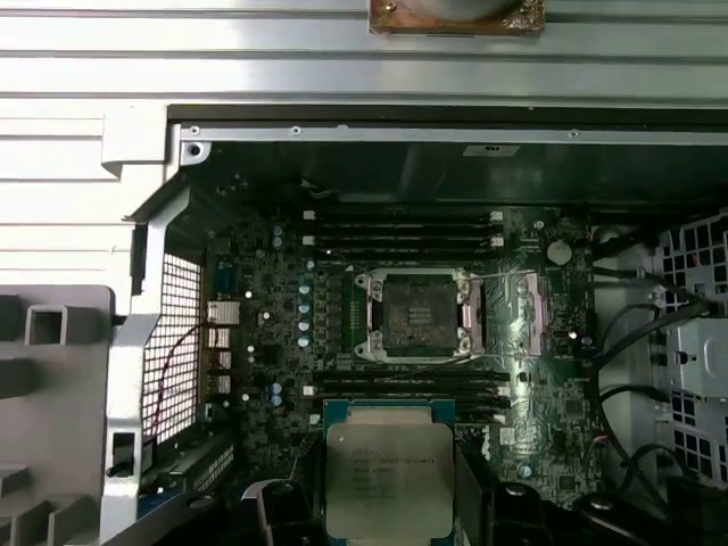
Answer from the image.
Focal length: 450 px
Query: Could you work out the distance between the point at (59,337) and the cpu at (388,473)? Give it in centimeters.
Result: 32.2 cm
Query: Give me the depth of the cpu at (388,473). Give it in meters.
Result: 0.153 m
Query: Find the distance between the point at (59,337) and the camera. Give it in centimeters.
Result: 35.4 cm
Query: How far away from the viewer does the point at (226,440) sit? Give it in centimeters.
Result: 32.6 cm
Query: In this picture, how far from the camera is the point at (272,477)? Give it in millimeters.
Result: 350 mm
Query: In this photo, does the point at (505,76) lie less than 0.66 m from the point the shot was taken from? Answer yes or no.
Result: yes
